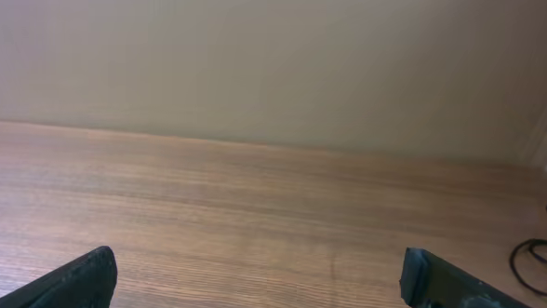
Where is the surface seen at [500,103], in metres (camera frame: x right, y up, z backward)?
(0.439, 0.098, -0.593)

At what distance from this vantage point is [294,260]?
1.155 feet

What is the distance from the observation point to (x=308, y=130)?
636 millimetres

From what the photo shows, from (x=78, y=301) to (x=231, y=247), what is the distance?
297 millimetres

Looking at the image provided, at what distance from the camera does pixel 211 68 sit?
1.935ft

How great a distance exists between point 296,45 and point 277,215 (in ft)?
1.06

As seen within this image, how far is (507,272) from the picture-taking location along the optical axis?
36.3 centimetres

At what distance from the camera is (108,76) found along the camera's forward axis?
0.61 metres

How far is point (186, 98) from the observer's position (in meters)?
0.62

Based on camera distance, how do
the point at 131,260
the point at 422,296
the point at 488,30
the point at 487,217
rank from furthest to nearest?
the point at 488,30 → the point at 487,217 → the point at 131,260 → the point at 422,296

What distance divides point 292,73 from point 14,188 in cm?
49.4

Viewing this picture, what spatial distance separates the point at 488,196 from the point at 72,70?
0.82m

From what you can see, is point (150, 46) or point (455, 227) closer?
point (455, 227)

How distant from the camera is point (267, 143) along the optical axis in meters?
0.64

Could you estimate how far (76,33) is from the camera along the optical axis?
572mm

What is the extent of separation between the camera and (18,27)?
0.57 meters

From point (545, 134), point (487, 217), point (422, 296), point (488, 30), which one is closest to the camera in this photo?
point (422, 296)

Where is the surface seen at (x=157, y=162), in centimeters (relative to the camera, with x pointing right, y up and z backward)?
(-20.8, -1.5, -53.4)

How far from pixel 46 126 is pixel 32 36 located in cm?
18.4

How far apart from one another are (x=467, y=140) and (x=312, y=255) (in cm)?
46.7

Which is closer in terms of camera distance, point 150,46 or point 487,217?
point 487,217

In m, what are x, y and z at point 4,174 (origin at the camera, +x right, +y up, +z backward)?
(-0.427, -0.032, -0.460)

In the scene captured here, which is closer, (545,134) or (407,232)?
(407,232)
